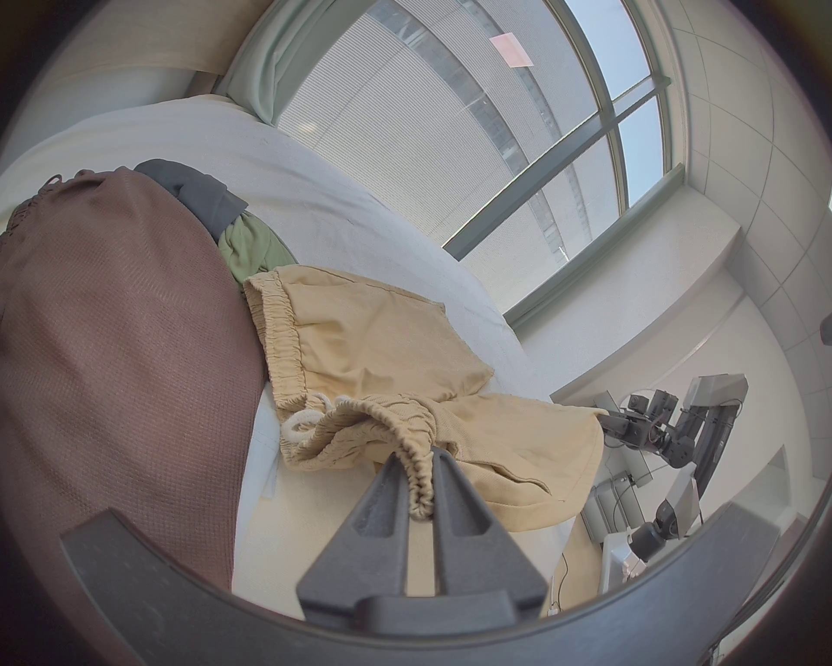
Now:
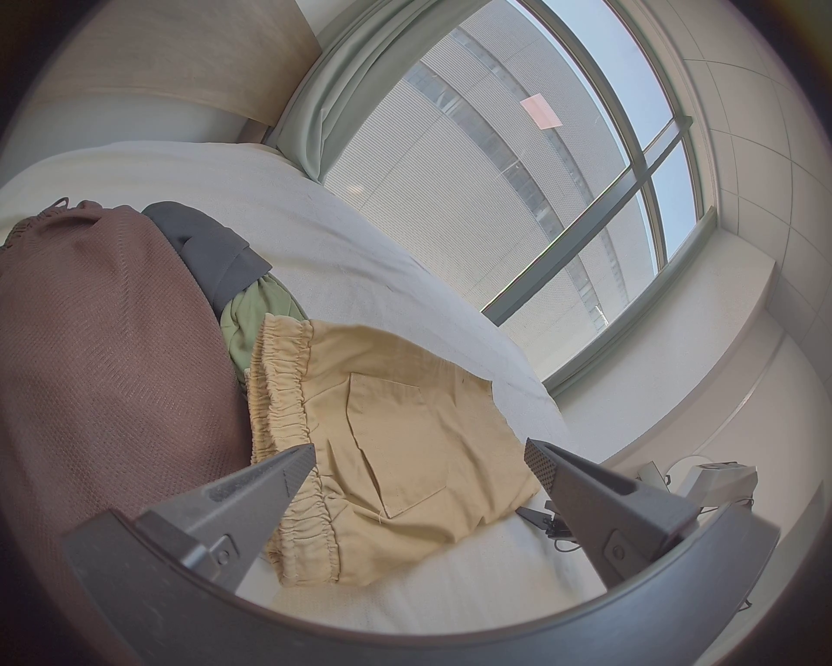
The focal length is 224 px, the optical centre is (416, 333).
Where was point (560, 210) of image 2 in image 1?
[528, 149]
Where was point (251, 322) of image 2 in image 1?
[242, 246]
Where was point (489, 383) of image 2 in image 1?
[443, 306]
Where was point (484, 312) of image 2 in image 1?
[445, 247]
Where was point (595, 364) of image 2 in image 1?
[554, 299]
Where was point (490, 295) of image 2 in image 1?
[452, 230]
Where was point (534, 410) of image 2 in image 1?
[492, 333]
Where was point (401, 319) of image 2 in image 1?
[363, 247]
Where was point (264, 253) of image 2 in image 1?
[238, 193]
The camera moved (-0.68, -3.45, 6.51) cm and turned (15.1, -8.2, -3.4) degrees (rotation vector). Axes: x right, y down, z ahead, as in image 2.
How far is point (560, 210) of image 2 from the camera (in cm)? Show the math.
Same point in image 1: (528, 149)
Lens distortion: too large to triangulate
Depth by eye ≈ 113.2 cm
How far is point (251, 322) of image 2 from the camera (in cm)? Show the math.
Same point in image 1: (242, 246)
Lens distortion: too large to triangulate
Depth by eye ≈ 15.8 cm
